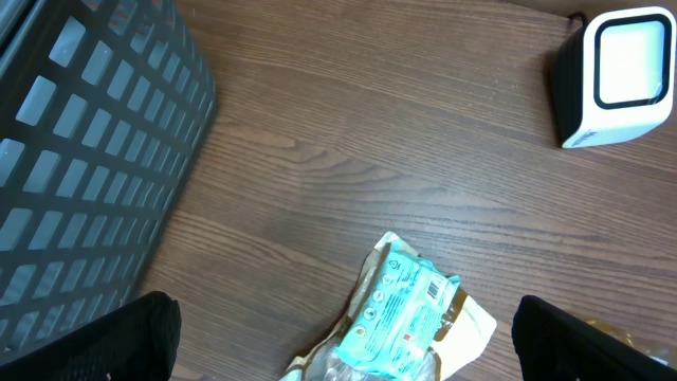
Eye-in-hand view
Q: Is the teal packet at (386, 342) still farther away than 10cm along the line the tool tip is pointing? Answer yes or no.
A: Yes.
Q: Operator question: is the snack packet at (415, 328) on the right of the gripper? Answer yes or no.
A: Yes.
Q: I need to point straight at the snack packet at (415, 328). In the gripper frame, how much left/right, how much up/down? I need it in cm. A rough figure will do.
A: 7 right, 19 down
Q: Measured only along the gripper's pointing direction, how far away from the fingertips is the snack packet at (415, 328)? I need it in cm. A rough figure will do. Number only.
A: 17
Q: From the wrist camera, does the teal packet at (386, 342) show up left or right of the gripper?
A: right
